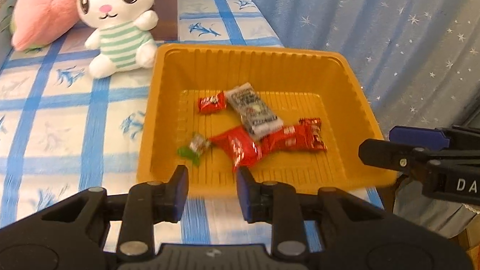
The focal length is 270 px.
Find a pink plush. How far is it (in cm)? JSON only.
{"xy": [43, 11], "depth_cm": 38.1}
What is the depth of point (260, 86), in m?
0.40
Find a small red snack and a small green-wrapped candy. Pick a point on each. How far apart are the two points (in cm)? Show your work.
Small red snack: at (211, 104), depth: about 35.6 cm
Small green-wrapped candy: at (193, 148), depth: about 31.1 cm
Gap across the image: about 5.5 cm
Depth gap = 35.6 - 31.1 = 4.5 cm
Total distance = sqrt(gap across the image^2 + depth gap^2) = sqrt(5.5^2 + 4.5^2) = 7.1 cm
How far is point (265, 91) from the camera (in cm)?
40.0
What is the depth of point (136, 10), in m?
0.35
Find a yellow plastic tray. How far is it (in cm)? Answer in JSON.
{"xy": [161, 101], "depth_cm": 30.5}
